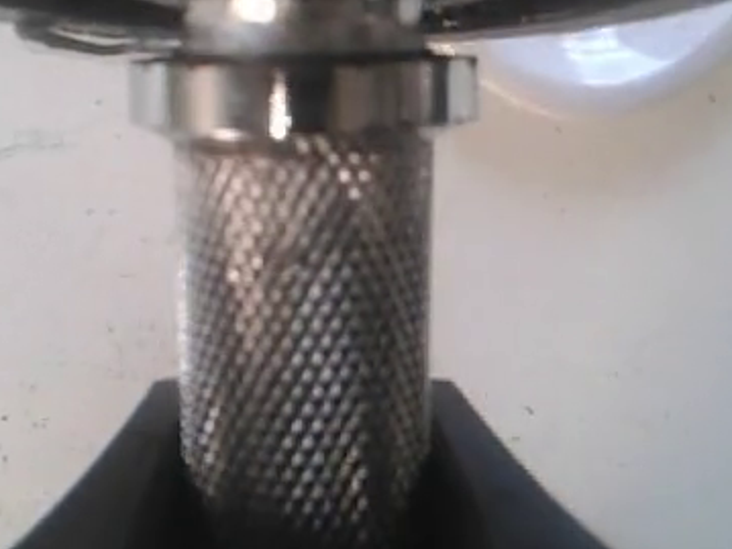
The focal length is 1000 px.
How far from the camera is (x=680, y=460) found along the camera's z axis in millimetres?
197

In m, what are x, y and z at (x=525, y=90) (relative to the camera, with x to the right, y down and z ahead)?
(0.032, -0.037, 0.205)

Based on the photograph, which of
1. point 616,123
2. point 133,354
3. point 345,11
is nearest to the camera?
point 345,11

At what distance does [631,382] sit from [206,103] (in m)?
0.136

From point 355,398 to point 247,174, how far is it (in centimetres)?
2.1

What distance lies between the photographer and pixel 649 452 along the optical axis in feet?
0.644

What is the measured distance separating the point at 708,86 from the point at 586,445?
0.251 feet

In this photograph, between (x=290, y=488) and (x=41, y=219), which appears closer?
(x=290, y=488)

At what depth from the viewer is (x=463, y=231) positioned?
0.650 feet

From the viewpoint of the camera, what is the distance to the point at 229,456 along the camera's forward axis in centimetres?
9.0

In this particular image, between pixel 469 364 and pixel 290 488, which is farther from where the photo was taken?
pixel 469 364

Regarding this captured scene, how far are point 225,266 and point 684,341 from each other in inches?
5.31

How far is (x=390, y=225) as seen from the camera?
0.285ft

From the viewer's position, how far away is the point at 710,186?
20.5cm

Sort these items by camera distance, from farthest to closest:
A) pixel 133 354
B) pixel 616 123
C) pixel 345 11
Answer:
1. pixel 616 123
2. pixel 133 354
3. pixel 345 11

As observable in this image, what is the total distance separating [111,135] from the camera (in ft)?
0.637

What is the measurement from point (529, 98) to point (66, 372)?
10.5 centimetres

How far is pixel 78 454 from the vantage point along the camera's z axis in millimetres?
178

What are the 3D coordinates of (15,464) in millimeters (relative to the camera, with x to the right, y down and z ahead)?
(-62, 33, 177)

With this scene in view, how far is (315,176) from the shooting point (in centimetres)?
8.3

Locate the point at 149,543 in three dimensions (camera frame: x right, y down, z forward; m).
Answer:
(-0.017, 0.021, 0.082)

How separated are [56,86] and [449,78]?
0.130m

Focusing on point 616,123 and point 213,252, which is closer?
point 213,252
